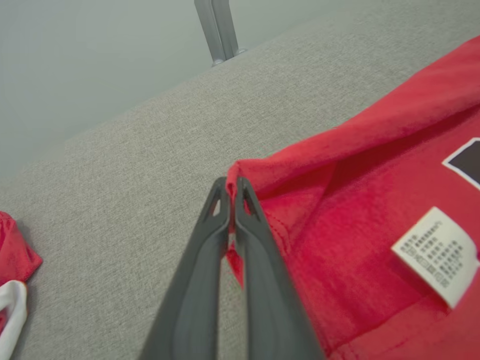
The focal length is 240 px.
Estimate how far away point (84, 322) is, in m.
0.146
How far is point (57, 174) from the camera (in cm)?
25.9
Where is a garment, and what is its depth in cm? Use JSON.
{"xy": [441, 149], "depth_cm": 15.0}
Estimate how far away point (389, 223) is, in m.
0.130
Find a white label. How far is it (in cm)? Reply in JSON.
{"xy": [436, 249], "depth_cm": 9.5}
